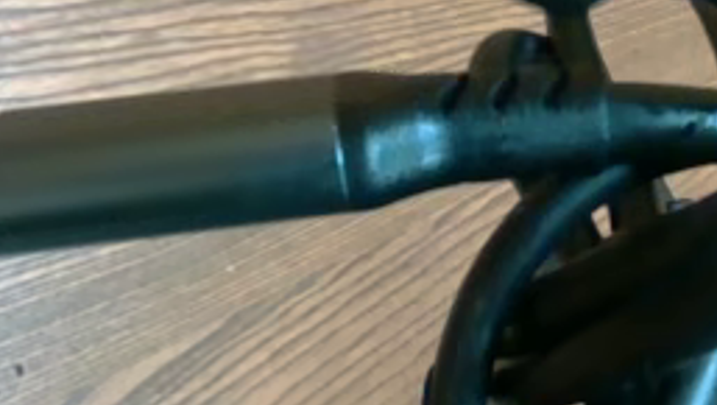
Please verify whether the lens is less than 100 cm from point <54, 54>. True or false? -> true
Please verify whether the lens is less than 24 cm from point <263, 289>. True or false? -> false
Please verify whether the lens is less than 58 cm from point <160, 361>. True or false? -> true
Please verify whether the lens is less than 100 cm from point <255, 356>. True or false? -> true
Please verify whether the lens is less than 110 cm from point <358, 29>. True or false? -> true
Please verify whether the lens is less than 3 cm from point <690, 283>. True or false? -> false
